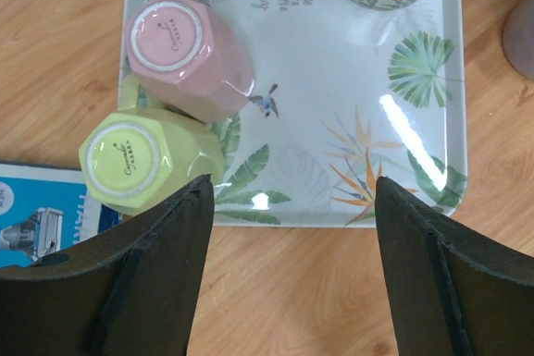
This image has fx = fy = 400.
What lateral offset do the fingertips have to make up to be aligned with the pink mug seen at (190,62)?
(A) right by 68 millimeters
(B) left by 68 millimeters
B
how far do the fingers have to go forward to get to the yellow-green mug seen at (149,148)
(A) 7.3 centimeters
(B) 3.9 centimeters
A
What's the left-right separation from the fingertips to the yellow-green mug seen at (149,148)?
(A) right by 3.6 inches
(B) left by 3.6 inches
B
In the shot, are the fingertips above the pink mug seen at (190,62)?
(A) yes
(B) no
B
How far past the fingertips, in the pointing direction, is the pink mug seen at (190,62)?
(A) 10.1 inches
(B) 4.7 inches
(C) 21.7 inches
B
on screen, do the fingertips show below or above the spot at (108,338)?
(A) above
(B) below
A
